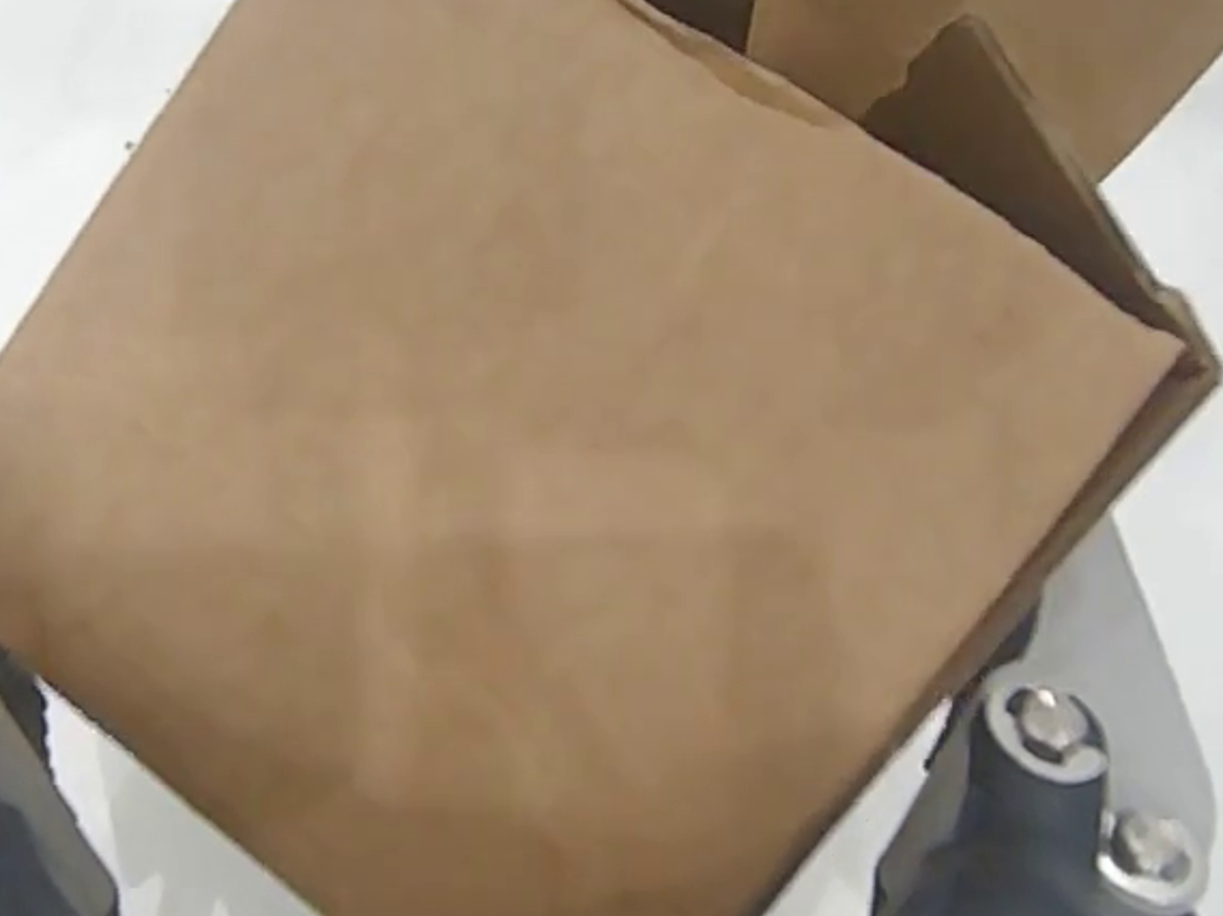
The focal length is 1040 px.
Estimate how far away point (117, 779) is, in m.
0.162
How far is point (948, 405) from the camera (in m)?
0.078
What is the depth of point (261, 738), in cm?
8.7
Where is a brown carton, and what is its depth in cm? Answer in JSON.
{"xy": [514, 454], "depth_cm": 8.4}
